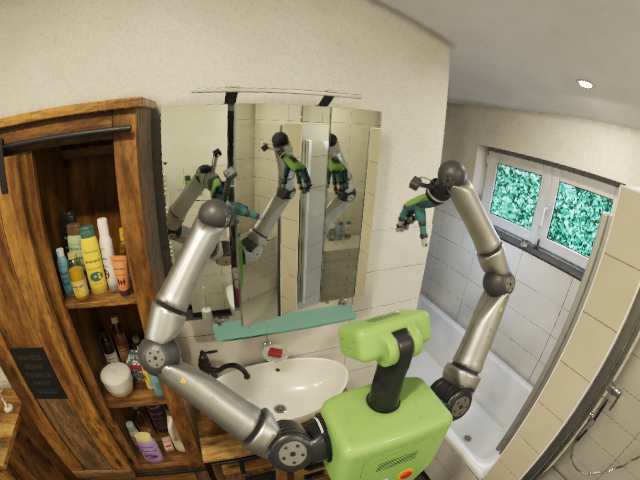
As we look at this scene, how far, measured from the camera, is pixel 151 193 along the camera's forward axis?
935mm

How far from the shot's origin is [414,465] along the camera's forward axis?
0.67 meters

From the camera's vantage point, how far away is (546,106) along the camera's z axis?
1.42m

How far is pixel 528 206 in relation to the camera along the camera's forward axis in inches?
121.24

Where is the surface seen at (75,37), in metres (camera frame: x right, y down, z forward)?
(-0.784, -0.650, 0.720)

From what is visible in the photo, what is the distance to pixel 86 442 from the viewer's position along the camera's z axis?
2.878 feet

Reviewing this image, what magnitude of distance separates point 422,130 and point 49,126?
4.332ft

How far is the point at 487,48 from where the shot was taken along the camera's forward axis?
1.09m

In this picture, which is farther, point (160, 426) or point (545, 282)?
point (545, 282)

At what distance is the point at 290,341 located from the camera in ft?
4.76

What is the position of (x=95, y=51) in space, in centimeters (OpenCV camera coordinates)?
(-71.6, -60.1, 76.9)

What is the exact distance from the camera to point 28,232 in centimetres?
61.0

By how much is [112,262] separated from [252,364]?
2.785 ft

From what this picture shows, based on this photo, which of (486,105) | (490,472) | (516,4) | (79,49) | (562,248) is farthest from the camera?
(486,105)

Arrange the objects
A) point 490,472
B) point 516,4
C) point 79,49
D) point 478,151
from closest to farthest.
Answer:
1. point 516,4
2. point 79,49
3. point 490,472
4. point 478,151

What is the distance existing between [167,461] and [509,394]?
2.07 m

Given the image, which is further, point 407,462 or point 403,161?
point 403,161

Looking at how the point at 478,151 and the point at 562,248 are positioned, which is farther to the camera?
the point at 478,151

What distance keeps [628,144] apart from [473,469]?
177.0 cm

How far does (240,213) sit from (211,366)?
85.2 cm

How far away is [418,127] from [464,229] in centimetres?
127.1

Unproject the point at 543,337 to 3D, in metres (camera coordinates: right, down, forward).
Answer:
(1.382, 0.603, 1.671)

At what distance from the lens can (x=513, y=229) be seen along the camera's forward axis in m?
1.99
